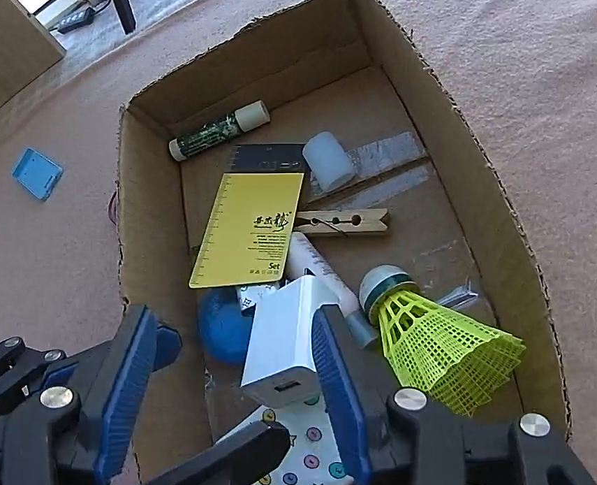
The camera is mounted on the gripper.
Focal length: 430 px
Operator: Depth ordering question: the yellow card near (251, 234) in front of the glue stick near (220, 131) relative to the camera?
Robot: yes
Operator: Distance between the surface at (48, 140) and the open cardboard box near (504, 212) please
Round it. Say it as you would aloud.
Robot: forty-one centimetres
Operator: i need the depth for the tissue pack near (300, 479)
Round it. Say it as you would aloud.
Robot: sixteen centimetres
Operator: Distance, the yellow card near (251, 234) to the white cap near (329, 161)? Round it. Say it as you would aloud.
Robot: six centimetres
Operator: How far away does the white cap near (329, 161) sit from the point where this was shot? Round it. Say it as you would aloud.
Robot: twenty-three centimetres
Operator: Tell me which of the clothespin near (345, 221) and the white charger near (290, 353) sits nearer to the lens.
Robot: the white charger
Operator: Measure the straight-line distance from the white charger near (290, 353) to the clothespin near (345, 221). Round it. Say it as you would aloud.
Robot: eight centimetres
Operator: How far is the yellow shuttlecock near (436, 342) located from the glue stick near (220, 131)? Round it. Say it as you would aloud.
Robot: nineteen centimetres
